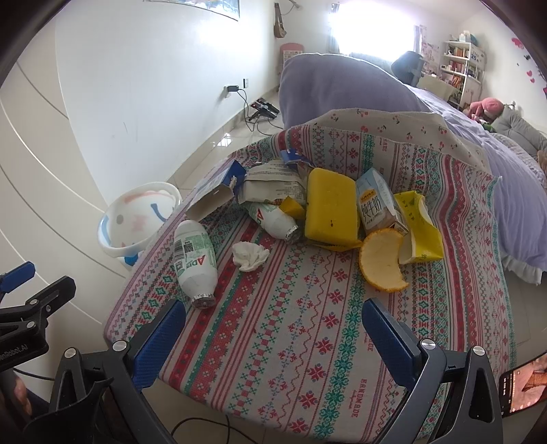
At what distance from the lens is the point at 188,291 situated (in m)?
0.222

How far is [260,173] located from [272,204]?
5.1 cm

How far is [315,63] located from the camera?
0.983 ft

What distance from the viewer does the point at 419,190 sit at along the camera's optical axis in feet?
0.988

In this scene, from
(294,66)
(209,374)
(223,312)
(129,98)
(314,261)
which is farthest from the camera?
(129,98)

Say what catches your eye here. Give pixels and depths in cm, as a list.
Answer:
- crumpled tissue (250,256): 25.9 cm
- cloth-covered counter (308,342): 20.7 cm

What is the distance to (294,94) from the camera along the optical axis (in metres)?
0.351

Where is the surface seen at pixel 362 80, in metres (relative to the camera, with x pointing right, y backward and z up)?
(0.158, -0.277, 0.281)

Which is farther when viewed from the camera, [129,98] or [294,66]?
[129,98]

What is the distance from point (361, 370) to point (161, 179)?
91.2cm

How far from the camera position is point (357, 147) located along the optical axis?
0.311 metres

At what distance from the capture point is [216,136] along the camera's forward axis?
1164mm

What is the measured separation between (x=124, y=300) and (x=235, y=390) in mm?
188

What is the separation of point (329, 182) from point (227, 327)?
21.2 centimetres

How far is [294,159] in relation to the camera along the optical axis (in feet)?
0.968

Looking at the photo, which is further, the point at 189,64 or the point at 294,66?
the point at 189,64

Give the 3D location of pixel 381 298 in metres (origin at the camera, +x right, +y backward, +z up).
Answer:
(0.136, -0.236, -0.077)

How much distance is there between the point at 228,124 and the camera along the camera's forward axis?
4.248 feet
